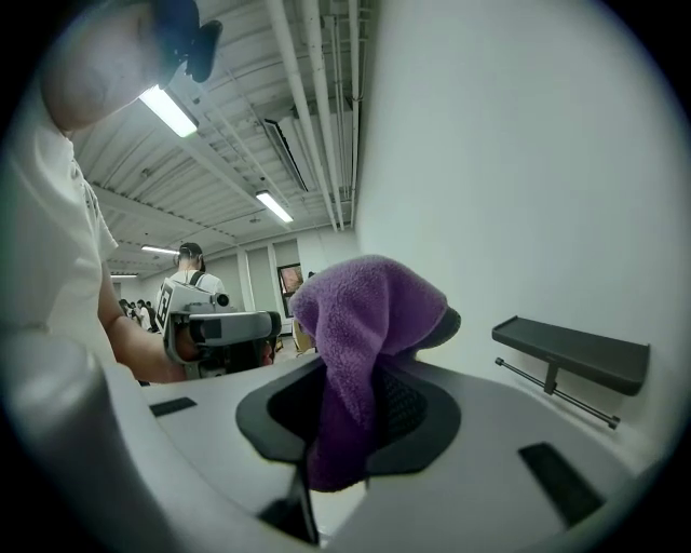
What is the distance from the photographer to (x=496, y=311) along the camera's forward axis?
0.322 meters

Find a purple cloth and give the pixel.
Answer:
[365, 313]

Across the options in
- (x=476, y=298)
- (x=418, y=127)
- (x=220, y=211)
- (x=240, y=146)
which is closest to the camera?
(x=476, y=298)

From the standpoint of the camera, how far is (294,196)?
2.688m

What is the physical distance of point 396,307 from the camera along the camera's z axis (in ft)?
0.311

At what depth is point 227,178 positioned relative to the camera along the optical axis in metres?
1.553

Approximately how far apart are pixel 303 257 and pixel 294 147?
2748 mm

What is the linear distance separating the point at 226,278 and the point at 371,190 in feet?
14.712

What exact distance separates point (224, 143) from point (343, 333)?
225.4 centimetres

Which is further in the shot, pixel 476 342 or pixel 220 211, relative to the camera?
pixel 220 211

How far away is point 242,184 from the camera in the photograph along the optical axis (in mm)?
1858

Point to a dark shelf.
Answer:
(571, 352)

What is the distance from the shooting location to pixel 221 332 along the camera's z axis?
120mm

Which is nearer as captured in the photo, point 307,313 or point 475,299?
point 307,313

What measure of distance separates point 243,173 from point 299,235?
2157mm

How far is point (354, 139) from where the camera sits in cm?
124.2

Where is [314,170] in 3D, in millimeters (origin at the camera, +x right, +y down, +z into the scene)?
(-398, -1235, 1738)

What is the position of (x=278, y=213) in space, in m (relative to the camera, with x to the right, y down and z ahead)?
(-1.214, -1.051, 2.615)

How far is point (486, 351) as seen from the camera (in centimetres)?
35.7
